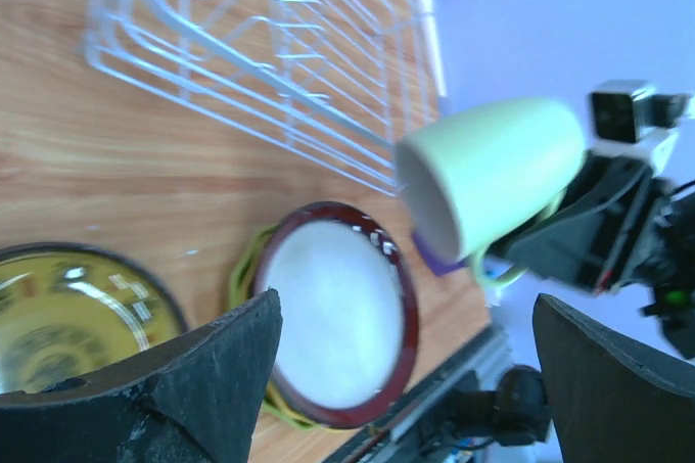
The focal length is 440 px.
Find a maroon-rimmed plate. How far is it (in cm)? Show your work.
Pixel: (331, 265)
Edge pixels: (317, 202), (360, 426)
Span in pixels = sqrt((360 - 317)**2 + (426 - 202)**2) = 228 px
Physical span ~ 19.9 cm
Distance from the camera = focal length * physical span / span in pixels = 440 * 19.9 / 228 = 38.4 cm
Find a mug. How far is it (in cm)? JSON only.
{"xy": [488, 165], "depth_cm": 24.6}
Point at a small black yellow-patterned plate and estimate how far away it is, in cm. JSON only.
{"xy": [70, 309], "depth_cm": 25.3}
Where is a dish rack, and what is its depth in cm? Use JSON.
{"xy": [311, 71], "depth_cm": 52.4}
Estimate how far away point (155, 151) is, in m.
0.331
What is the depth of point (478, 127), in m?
0.256
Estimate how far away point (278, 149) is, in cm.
44.6
